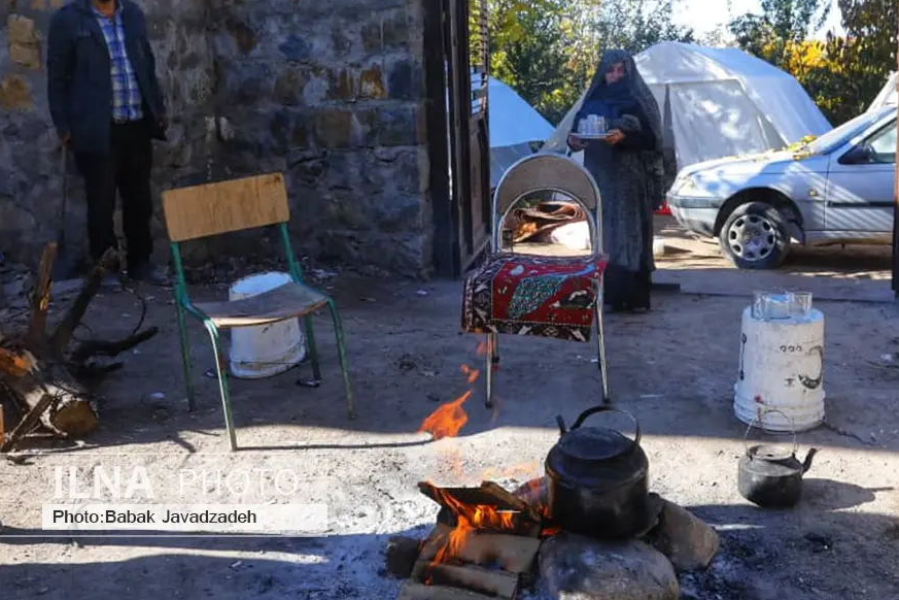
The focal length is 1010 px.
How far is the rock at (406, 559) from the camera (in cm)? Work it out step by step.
Edges: (402, 535), (402, 578)
Actual span: about 13.6 cm
Span in the image = 578 - 535 = 43 px
Distance = focal length * actual span / span in the image = 1010 * 13.6 / 43 = 319.4 cm
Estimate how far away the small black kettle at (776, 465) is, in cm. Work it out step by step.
Edges: (737, 465), (812, 465)
Actual span: about 26.9 cm
Span in the image = 812 - 737 = 75 px
Distance = focal length * actual span / span in the image = 1010 * 26.9 / 75 = 362.3 cm
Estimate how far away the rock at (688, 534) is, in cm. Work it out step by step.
Edges: (656, 514), (716, 554)
Actual span: about 23.1 cm
Span in the image = sqrt((716 - 656)^2 + (554 - 514)^2) = 72 px
Distance = focal length * actual span / span in the image = 1010 * 23.1 / 72 = 324.0 cm
